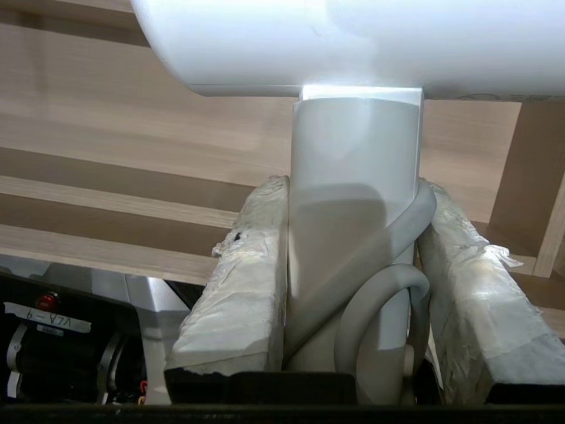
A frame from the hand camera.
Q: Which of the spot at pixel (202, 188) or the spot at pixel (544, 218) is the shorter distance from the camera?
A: The spot at pixel (544, 218).
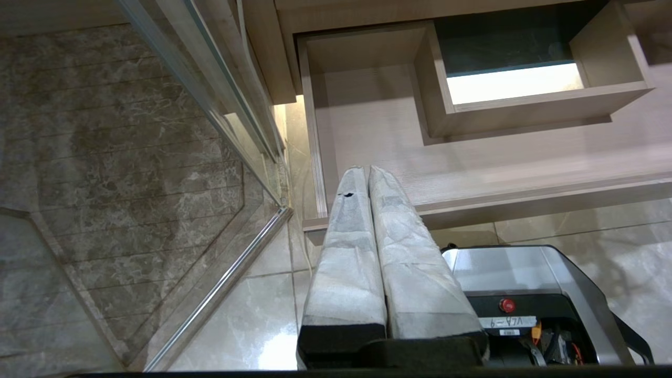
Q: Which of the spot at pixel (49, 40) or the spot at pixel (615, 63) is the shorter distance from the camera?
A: The spot at pixel (615, 63).
